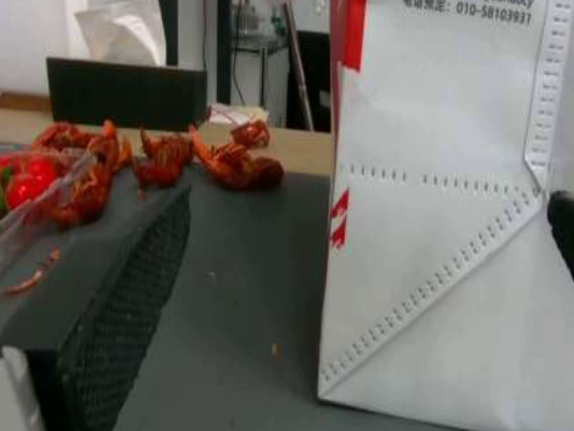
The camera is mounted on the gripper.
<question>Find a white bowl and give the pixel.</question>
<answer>I don't see the white bowl anywhere in the frame.</answer>
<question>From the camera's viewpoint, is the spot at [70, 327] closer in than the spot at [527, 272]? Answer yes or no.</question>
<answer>Yes</answer>
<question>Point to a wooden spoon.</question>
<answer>There isn't a wooden spoon in this view.</answer>
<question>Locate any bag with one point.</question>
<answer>[481, 170]</answer>
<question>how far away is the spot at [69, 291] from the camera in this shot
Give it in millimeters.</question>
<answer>85mm</answer>
